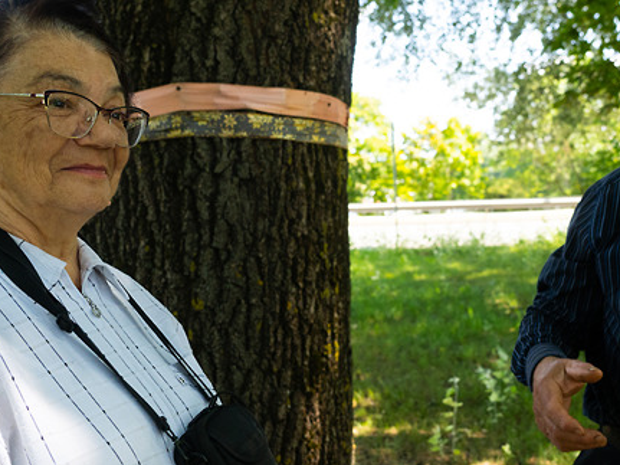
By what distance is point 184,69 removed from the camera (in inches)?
95.9

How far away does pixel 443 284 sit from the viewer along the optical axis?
31.2 ft

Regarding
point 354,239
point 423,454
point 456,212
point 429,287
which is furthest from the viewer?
point 456,212

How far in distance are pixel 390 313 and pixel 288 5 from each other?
568cm

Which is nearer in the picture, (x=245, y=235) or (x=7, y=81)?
(x=7, y=81)

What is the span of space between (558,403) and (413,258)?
11.1m

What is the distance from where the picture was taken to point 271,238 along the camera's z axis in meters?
2.50

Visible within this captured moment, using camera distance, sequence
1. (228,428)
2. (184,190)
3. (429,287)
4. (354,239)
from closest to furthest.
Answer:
(228,428), (184,190), (429,287), (354,239)

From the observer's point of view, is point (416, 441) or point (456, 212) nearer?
point (416, 441)

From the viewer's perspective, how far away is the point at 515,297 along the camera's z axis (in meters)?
8.47

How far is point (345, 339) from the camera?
2.73m

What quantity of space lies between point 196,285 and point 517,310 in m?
6.06

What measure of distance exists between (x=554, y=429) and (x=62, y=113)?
140 cm

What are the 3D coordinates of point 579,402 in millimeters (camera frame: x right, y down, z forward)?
(2024, 1279, 5149)

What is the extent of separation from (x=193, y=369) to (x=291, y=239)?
0.88 metres

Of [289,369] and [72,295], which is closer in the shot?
[72,295]

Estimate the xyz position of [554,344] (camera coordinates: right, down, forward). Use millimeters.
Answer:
(736, 338, 2072)

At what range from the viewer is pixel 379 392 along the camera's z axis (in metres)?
5.61

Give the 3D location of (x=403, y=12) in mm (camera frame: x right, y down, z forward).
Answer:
(1211, -2828, 9203)

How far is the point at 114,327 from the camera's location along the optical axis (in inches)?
61.4

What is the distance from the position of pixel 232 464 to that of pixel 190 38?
1508mm

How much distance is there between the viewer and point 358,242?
53.5ft

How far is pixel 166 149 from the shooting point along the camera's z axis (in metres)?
2.46
